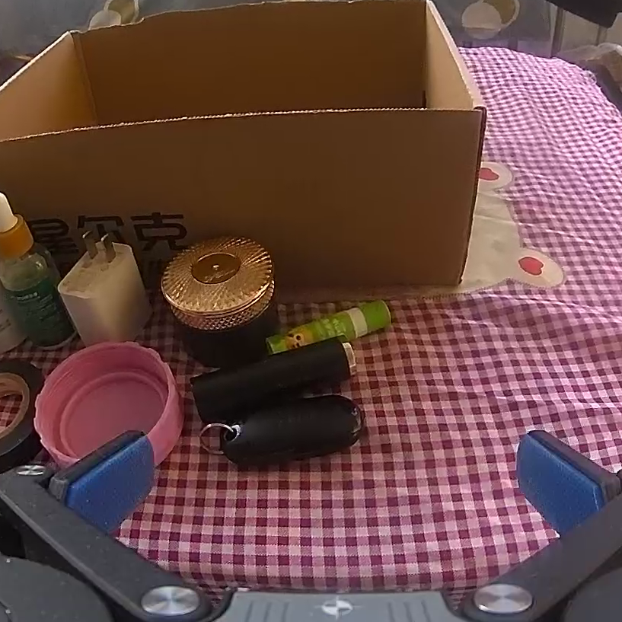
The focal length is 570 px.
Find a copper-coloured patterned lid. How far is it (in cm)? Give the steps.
Position in the image: (217, 285)
Edges: (164, 295), (273, 272)
Apparent span = sqrt((273 - 164)^2 + (295 - 272)^2) = 111 px
Physical span ≈ 5.3 cm
Distance from the camera = focal length * physical span / apparent span = 570 * 5.3 / 111 = 27.2 cm
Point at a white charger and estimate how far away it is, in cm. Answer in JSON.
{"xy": [103, 291], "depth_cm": 26.5}
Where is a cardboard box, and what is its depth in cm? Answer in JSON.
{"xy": [318, 130], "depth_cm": 25.2}
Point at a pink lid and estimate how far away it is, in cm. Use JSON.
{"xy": [115, 387], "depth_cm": 26.9}
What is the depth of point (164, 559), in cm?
20.8
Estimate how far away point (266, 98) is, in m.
0.45
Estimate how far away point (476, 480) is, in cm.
23.3
